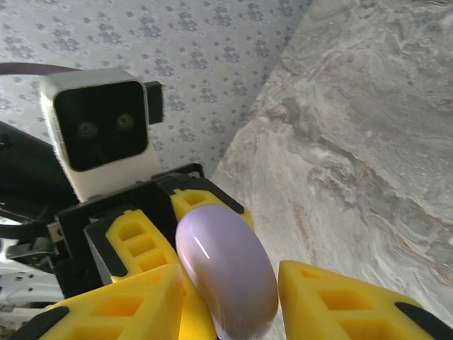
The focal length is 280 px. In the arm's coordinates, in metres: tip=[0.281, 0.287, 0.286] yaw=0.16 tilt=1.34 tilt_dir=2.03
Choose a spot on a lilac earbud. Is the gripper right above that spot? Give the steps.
Lilac earbud: at (224, 258)
Going straight down, the gripper lands at: (230, 275)
Gap right in the picture ~ 0.007 m (measured parallel to the ground, though from here the point appears left of the landing spot)
Gap up in the picture ~ 0.001 m
Picture right, in the arm's axes = (cos(yaw), sin(yaw)) = (cos(0.16), sin(0.16)) = (0.987, 0.159)
Picture up, in the arm's axes = (-sin(yaw), cos(yaw)) = (-0.159, 0.987)
Move = gap right * picture right + gap up * picture up = 0.007 * (0.987, 0.159) + 0.001 * (-0.159, 0.987) = (0.007, 0.002) m
Target = tip + move = (0.281, 0.287) + (0.007, 0.002) = (0.288, 0.289) m
Distance to move = sqrt(0.007**2 + 0.002**2) = 0.007 m
Lined up (within 0.02 m)? 0.007 < 0.02, so yes
